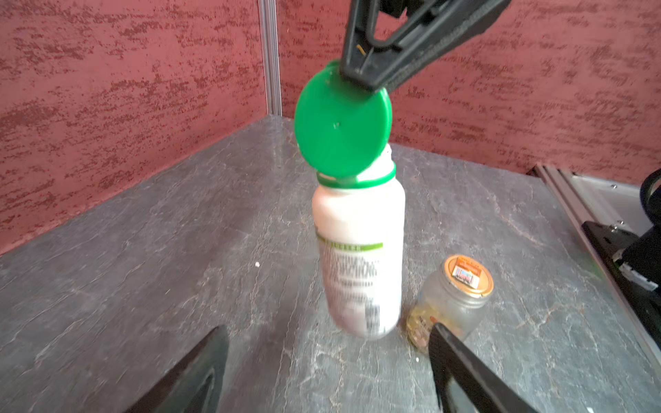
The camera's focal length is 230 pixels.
Vertical direction in the photo, the white bottle at (356, 205) to the green cap at (343, 118): up.
Compared with the white bottle at (356, 205), the jaws are further to the left in the image.
